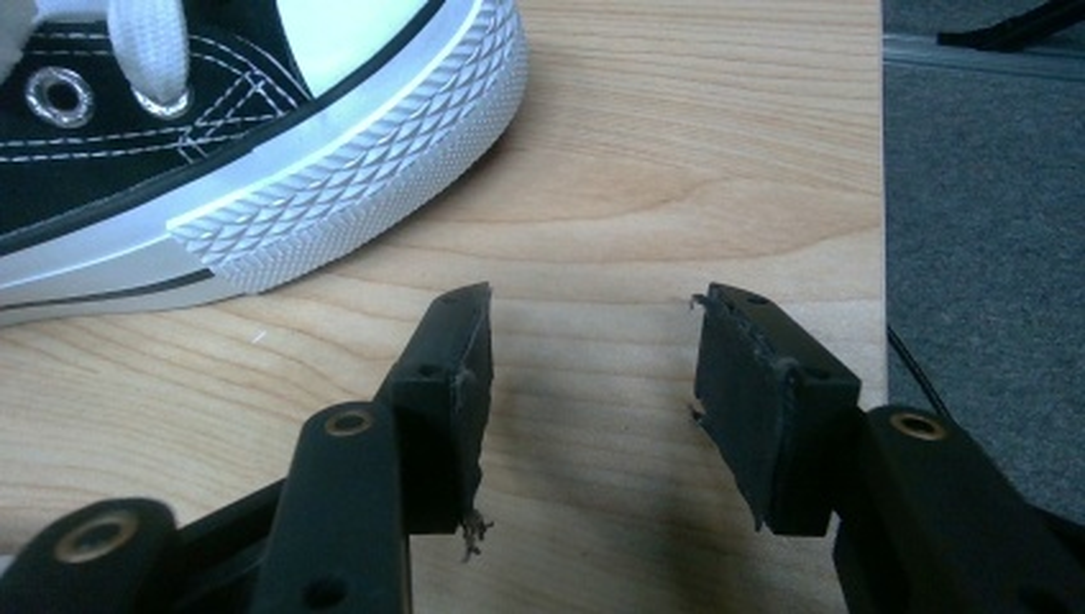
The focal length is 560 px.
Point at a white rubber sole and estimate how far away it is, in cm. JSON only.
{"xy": [300, 200], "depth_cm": 11.2}
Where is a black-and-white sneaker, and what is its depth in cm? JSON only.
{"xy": [231, 134], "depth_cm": 10.6}
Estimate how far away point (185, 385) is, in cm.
12.3
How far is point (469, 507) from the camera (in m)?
0.08
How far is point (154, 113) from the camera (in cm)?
10.3
